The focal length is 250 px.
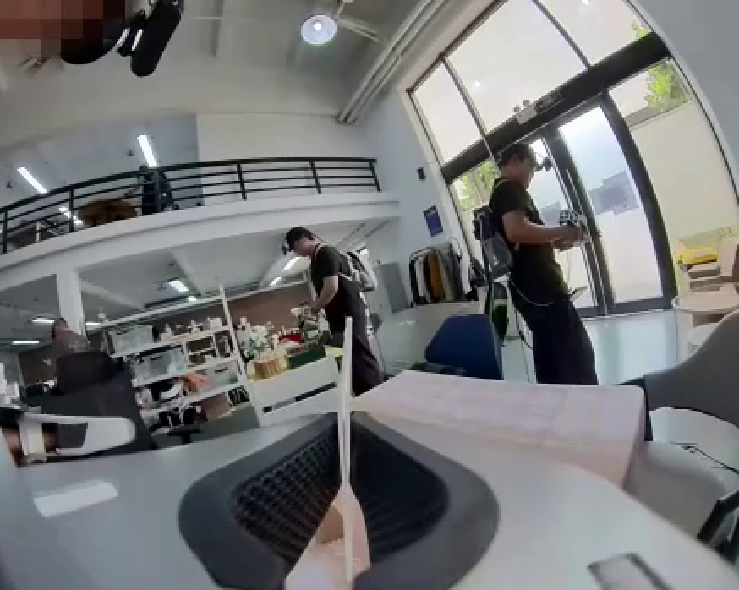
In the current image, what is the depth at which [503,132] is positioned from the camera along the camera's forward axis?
2.936m

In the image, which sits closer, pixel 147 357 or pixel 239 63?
pixel 147 357

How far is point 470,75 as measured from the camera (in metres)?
3.002

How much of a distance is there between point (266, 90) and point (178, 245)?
3.397m

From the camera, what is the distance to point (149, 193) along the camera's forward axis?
9.036ft

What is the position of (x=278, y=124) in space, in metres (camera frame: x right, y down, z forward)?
(-1.658, -3.183, 4.009)

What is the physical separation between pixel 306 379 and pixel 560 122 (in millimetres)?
3747

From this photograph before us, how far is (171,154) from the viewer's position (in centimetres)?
382.3

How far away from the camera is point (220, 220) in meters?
3.047

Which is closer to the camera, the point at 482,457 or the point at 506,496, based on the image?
the point at 506,496

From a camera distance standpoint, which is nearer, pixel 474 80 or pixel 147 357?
pixel 147 357

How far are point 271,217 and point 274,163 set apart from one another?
1.154 m

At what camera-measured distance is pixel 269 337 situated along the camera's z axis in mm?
1617

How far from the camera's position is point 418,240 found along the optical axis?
4.430 m

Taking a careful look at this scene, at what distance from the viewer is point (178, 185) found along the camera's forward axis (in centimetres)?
307.4

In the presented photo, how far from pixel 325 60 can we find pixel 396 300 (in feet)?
16.346

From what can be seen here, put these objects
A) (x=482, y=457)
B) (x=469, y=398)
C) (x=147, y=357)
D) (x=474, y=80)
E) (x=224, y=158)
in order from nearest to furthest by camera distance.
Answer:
(x=482, y=457), (x=469, y=398), (x=147, y=357), (x=474, y=80), (x=224, y=158)

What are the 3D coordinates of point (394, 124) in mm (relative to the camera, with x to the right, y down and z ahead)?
(506, -3144, 4171)

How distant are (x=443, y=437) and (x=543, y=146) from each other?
3.645m

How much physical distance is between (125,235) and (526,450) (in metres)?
4.024

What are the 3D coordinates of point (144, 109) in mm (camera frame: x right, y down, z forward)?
(-3583, -3020, 2637)

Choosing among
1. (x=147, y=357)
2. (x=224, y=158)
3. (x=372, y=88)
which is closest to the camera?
(x=147, y=357)

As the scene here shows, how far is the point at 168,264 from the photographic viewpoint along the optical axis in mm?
3665
